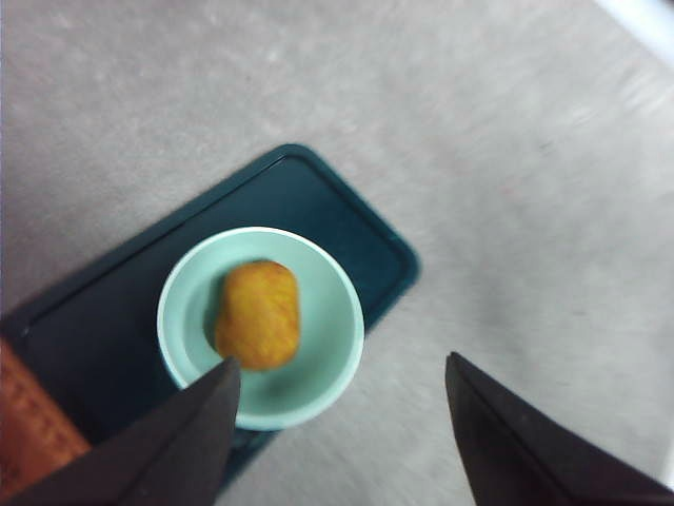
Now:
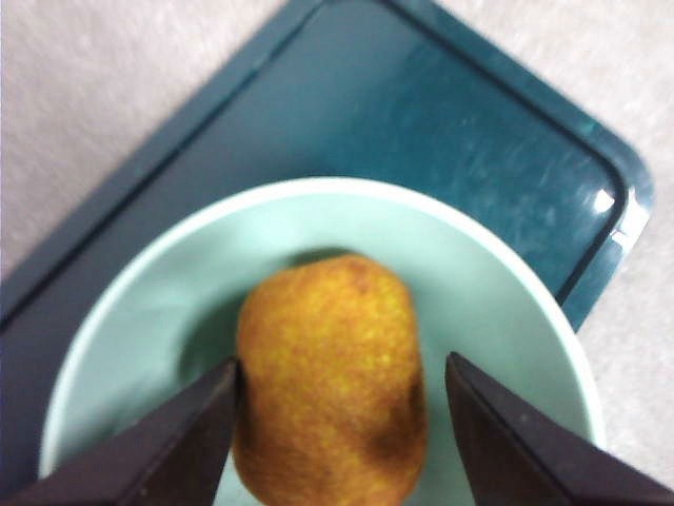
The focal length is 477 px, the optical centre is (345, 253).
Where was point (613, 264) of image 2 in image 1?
[396, 300]
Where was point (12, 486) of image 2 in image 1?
[91, 349]
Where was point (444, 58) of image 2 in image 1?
[334, 194]
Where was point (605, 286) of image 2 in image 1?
[391, 309]
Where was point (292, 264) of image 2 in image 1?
[251, 264]
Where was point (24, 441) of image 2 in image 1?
[102, 329]
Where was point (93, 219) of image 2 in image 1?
[154, 234]
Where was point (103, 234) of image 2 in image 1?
[157, 242]
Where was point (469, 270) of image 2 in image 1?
[325, 273]
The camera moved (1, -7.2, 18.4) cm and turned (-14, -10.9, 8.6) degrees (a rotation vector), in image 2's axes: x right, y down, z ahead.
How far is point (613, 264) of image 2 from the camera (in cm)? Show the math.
Same point in image 1: (396, 300)
Lens distortion: small
With the camera's turn undone = (396, 300) rotated by (14, 10.9, -8.6) degrees = (490, 167)
Parallax in x = 490 - 613 = -123 px
Pixels from centre = 490 - 345 = 145 px
Depth = (focal length · move right - pixels from centre · move ahead) / parallax = (477 · 1 - 145 · 18.4) / (-123) = (477 - 2668) / (-123) = -2191 / (-123) = 17.8 cm
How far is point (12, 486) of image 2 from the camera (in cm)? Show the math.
Same point in image 1: (91, 349)
Lens distortion: small
With the camera's turn undone = (91, 349) rotated by (14, 10.9, -8.6) degrees = (210, 255)
Parallax in y = 255 - 486 = -231 px
Pixels from centre = 255 - 253 = 2 px
Depth = (focal length · move down - pixels from centre · move ahead) / parallax = (477 · (-7.2) - 2 · 18.4) / (-231) = (-3434.4 - 36.8) / (-231) = -3471.2 / (-231) = 15.0 cm
